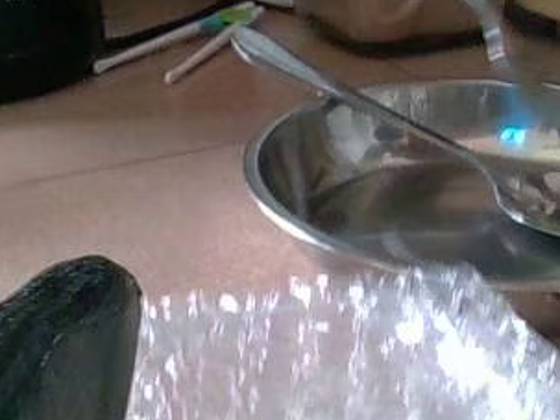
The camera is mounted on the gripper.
**Question:** Which one is deeper in the image, the spot at (418,34) or the spot at (78,135)?
**Answer:** the spot at (418,34)

**Question:** At what distance from the camera does the spot at (335,49) appear? A rough figure will do.
**Answer:** 18 inches

**Question:** i need the depth for the spot at (426,12)
A rough figure will do.
**Answer:** 17 inches

**Question:** Say the depth of the spot at (30,248). A rough figure will do.
**Answer:** 10 inches

**Question:** How far from the spot at (270,265) is the spot at (426,12)? A rough figure will do.
**Answer:** 10 inches

**Question:** Estimate depth: the spot at (270,265). A rough figure will do.
**Answer:** 9 inches

